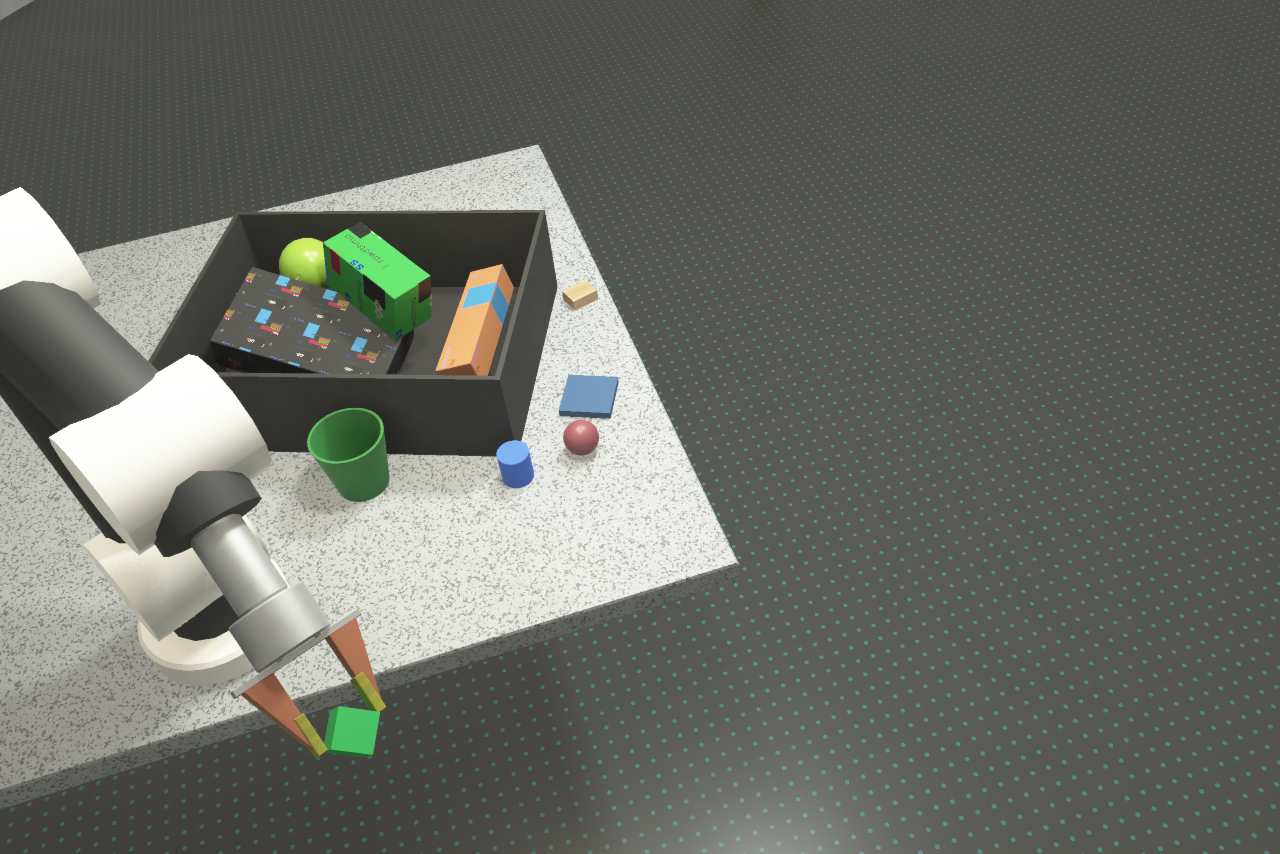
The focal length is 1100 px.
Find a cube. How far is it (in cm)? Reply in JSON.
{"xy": [351, 731], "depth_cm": 84.7}
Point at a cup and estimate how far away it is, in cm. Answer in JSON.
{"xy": [348, 443], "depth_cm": 121.7}
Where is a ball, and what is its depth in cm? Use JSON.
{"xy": [581, 437], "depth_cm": 119.7}
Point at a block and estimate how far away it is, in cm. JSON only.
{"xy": [580, 295], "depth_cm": 139.6}
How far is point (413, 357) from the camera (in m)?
1.356
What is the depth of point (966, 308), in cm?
243.5
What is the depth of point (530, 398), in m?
1.289
